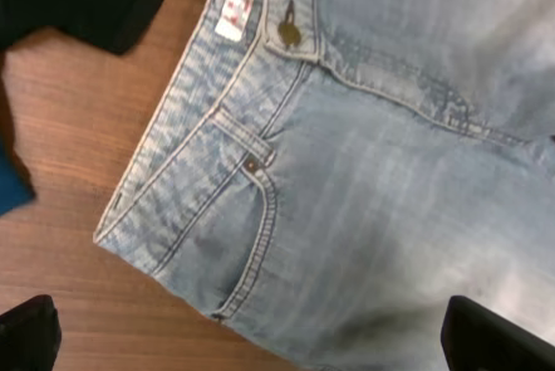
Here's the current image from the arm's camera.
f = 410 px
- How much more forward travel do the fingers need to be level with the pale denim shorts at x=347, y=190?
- Something like 8 inches.
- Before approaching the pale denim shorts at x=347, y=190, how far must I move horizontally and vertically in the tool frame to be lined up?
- It's 3 inches right and 3 inches down.
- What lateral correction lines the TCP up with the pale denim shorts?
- Probably 3 inches right.
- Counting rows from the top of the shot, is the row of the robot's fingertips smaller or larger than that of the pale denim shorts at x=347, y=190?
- The row number is larger for the robot's fingertips.
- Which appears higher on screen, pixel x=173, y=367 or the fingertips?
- In the frame, the fingertips appear higher than pixel x=173, y=367.
